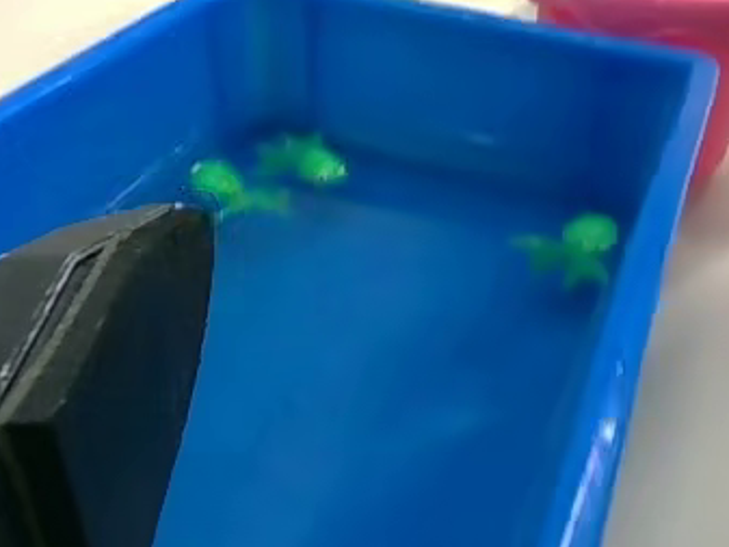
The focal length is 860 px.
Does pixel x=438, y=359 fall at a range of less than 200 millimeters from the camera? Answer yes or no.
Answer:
no
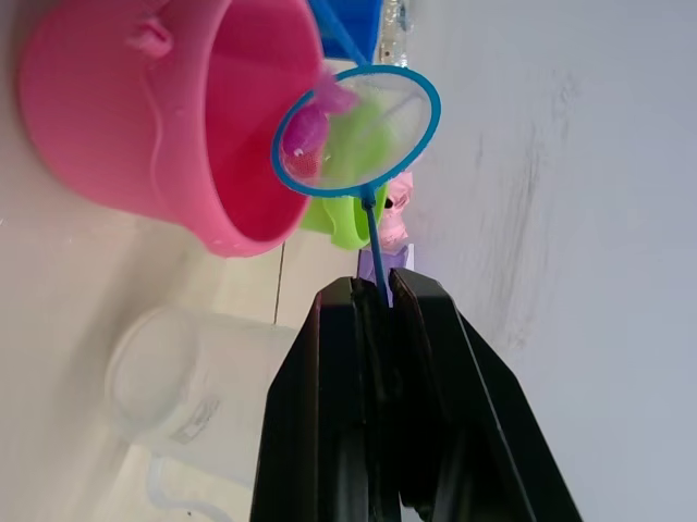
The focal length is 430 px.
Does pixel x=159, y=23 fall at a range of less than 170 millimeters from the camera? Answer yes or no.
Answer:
yes
